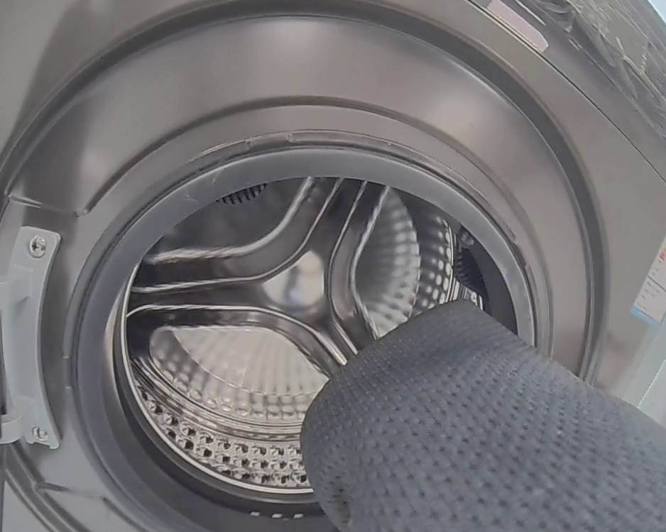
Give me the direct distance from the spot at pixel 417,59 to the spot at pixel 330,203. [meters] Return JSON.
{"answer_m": 0.301}
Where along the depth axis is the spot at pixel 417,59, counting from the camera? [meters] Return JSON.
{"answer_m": 0.187}
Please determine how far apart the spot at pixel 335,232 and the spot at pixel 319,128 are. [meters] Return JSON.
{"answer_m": 0.299}
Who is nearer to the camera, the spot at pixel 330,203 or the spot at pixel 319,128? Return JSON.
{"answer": "spot at pixel 319,128"}
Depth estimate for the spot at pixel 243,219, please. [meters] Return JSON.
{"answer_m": 0.476}
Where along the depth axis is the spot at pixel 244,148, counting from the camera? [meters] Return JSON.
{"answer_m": 0.183}
